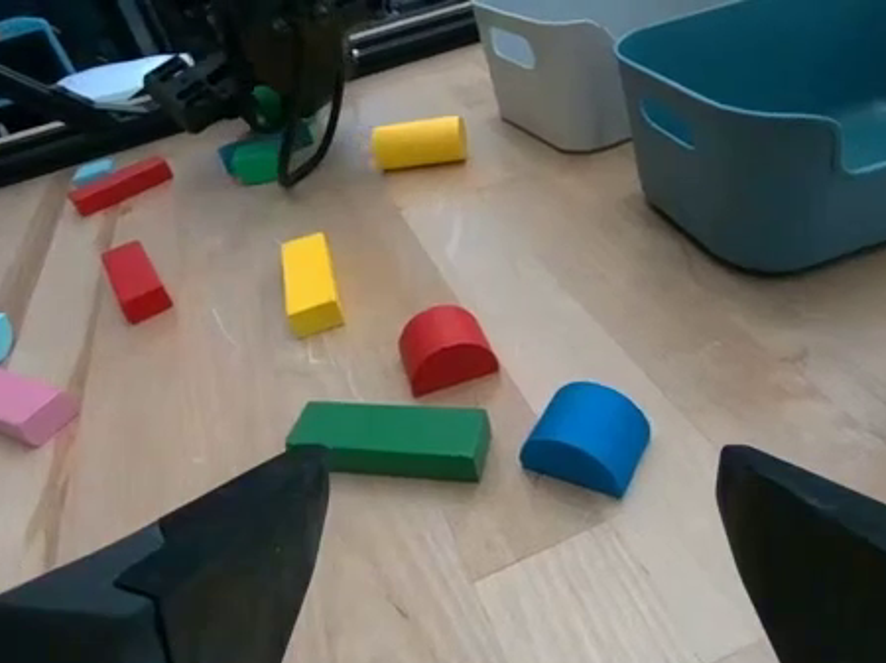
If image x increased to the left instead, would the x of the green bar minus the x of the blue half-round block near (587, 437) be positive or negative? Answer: positive
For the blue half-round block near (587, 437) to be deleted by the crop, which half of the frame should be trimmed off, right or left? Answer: right
